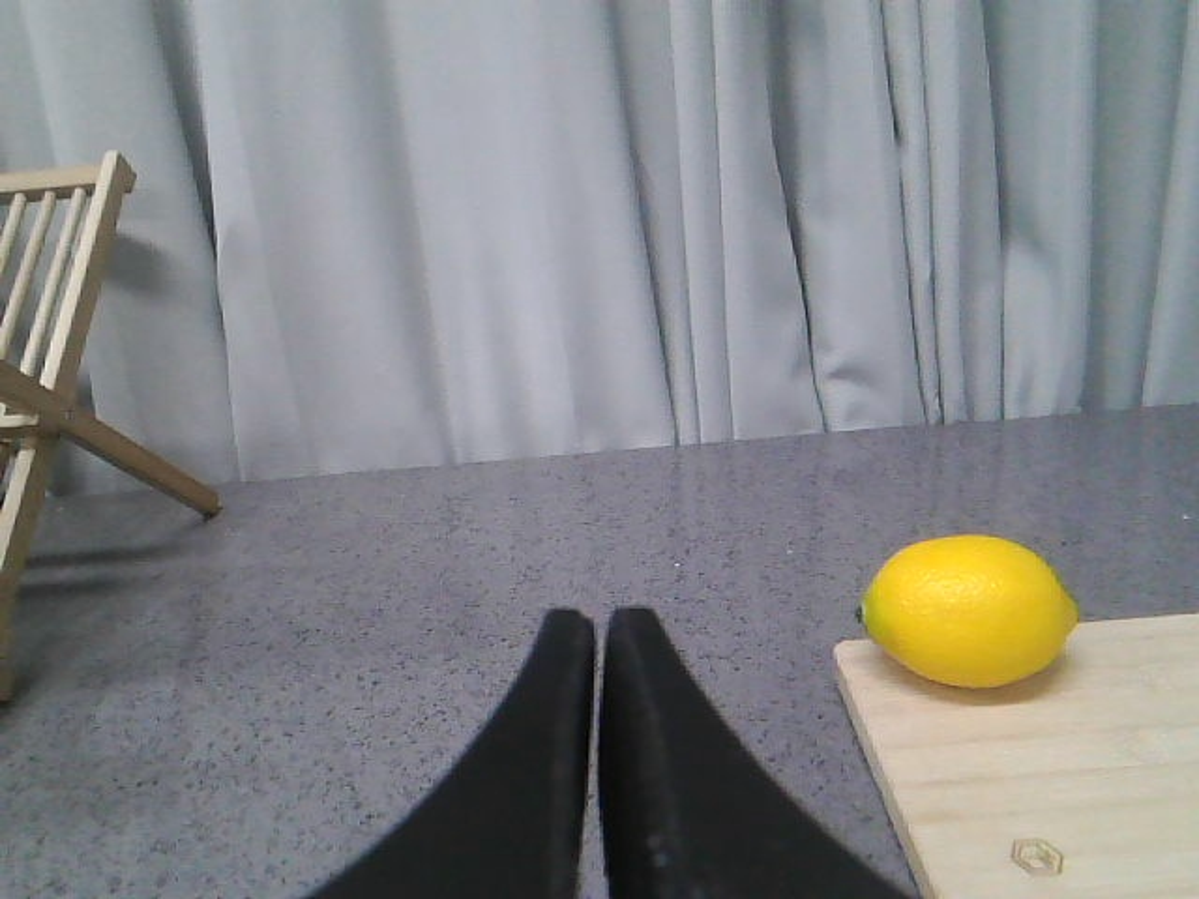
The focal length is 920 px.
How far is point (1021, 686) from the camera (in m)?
0.413
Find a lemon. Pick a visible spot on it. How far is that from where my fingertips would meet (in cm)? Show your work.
Where the fingertips would meet: at (597, 674), depth ≈ 11.6 cm
Lemon: at (967, 609), depth ≈ 38.7 cm
Ahead = object depth - fingertip depth = 38.7 - 11.6 = 27.1 cm
Right of the fingertips ≈ 15.3 cm
Down from the fingertips ≈ 4.9 cm
Total distance = √(ahead² + right² + down²) = √(27.1² + 15.3² + 4.9²) = 31.5 cm
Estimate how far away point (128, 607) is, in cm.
59.6
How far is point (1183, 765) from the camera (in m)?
0.361
